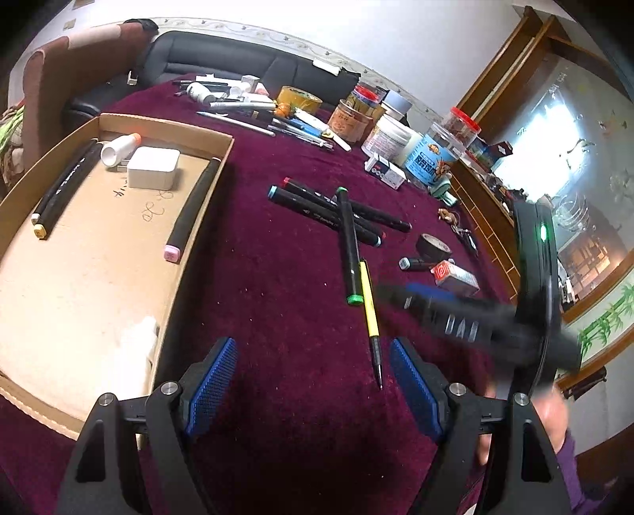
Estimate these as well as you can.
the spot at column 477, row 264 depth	43.9 cm
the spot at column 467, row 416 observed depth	5.4 cm
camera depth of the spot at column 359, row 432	15.3 cm
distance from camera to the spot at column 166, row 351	12.8 cm
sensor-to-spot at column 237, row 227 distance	21.6 cm
